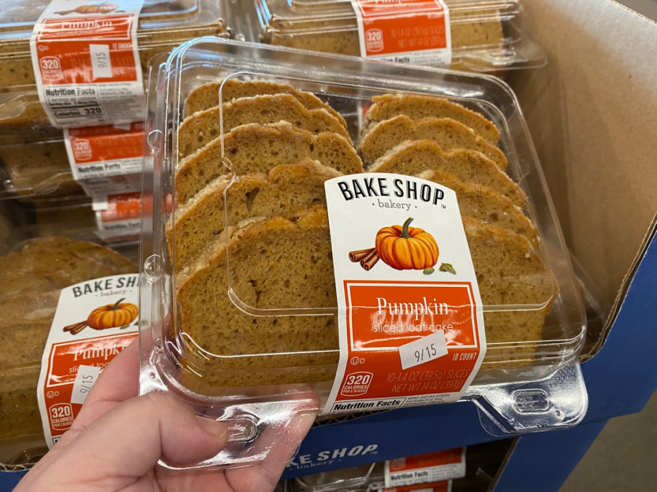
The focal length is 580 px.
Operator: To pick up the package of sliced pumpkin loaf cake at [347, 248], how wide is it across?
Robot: 20.3 cm
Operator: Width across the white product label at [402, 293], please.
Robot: Looks like 5.6 cm.
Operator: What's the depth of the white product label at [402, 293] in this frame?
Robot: Roughly 23.1 cm.
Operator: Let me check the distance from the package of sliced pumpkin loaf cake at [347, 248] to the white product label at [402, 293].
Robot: Straight line: 2.9 cm.
